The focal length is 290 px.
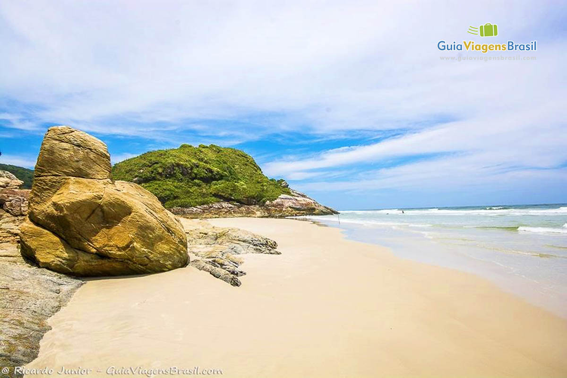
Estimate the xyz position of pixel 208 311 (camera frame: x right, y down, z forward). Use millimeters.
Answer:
(-1295, 2120, 4969)

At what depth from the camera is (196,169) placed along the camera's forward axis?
156 ft

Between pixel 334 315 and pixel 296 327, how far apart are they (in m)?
1.02

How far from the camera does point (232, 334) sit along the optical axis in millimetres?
4242

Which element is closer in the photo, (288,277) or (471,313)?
(471,313)

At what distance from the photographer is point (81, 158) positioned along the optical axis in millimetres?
7215

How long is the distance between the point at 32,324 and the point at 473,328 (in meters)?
7.14

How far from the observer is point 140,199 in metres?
7.69

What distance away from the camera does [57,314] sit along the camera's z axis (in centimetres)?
455

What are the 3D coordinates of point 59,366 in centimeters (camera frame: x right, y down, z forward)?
(-258, 204, 331)

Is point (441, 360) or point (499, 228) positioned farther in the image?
point (499, 228)

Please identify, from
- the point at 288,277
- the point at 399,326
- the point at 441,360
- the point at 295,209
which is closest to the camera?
the point at 441,360

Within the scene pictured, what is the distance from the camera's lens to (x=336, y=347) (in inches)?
159

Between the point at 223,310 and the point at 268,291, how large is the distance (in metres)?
1.84

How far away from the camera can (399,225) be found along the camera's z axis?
1181 inches

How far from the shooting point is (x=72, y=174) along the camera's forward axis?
23.1 ft

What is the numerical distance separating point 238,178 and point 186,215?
50.4 ft

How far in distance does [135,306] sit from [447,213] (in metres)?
71.6

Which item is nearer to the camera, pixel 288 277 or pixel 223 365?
pixel 223 365

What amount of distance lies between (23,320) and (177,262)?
3541 mm

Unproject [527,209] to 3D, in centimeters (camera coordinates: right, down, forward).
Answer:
(5562, 468, 6550)

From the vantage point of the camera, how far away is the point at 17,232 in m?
7.34

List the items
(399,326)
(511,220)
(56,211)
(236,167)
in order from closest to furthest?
(399,326) → (56,211) → (511,220) → (236,167)
